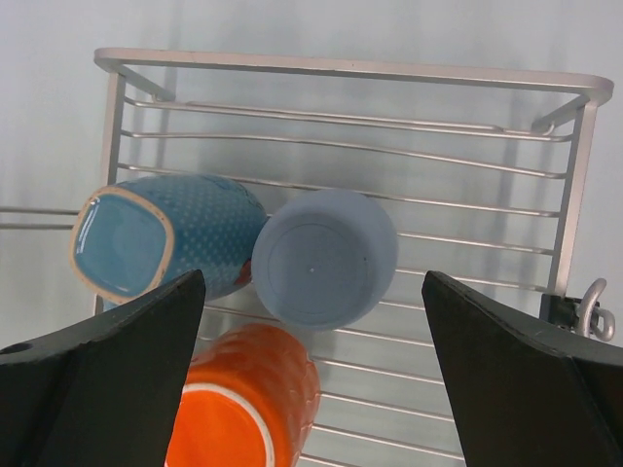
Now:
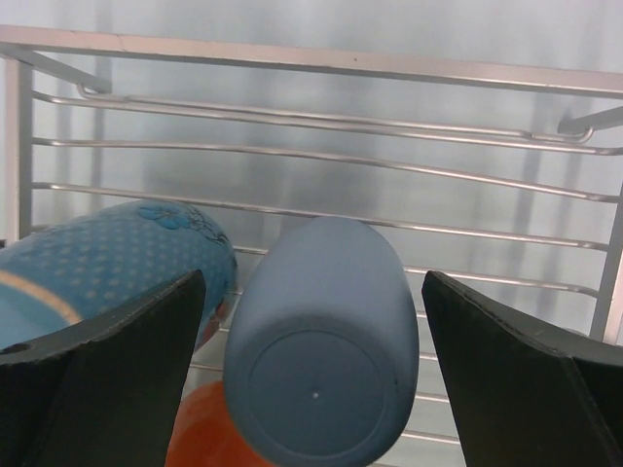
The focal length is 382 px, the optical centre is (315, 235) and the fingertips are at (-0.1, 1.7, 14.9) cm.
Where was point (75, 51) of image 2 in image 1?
[160, 63]
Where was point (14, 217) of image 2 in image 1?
[104, 184]
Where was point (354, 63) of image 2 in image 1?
[352, 66]
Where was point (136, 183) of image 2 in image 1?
[189, 164]
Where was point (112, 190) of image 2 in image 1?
[171, 170]
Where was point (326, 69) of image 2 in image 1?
[332, 71]
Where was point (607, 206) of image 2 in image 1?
[559, 182]
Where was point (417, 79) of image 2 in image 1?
[407, 79]
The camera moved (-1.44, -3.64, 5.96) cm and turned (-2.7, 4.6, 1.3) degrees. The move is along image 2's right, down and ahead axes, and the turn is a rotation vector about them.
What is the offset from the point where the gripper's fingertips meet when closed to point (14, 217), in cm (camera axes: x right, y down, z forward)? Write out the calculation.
In image 1: (104, 184)
Lens distortion: small
With the camera's turn undone = (104, 184) rotated by (2.7, -4.6, -1.3) degrees = (59, 168)
Parallax in y = 168 - 217 = -49 px
Pixels from centre = 168 - 235 = -67 px
Depth = (focal length * move down - pixels from centre * move ahead) / parallax = (382 * (-3.64) - (-67) * 5.96) / (-49) = (-1390.48 - (-399.32)) / (-49) = -991.16 / (-49) = 20.2 cm
Right of the camera: about -16.2 cm
Down from the camera: about -1.0 cm
From the fingertips = (right, down, depth) - fingertips = (-16.2, -1.0, 20.2) - (-0.1, 1.7, 14.9) = (-16.1, -2.7, 5.3) cm
Is that point where the fingertips would close? no
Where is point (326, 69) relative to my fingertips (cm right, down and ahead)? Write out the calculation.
In image 1: (332, 71)
Lens distortion: small
With the camera's turn undone = (332, 71) rotated by (2.7, -4.6, -1.3) degrees = (297, 49)
Parallax in x = 297 - 326 = -29 px
Pixels from centre = 297 - 315 = -18 px
Depth = (focal length * move right - pixels from centre * move ahead) / parallax = (382 * (-1.44) - (-18) * 5.96) / (-29) = (-550.08 - (-107.28)) / (-29) = -442.8 / (-29) = 15.3 cm
Right of the camera = (x - centre x) * depth / focal length = (326 - 315) * 15.3 / 382 = 0.4 cm
Down from the camera = (y - centre y) * depth / focal length = (69 - 235) * 15.3 / 382 = -6.6 cm
From the fingertips = (right, down, depth) - fingertips = (0.4, -6.6, 15.3) - (-0.1, 1.7, 14.9) = (0.5, -8.3, 0.4) cm
Is that point where the fingertips would close? no
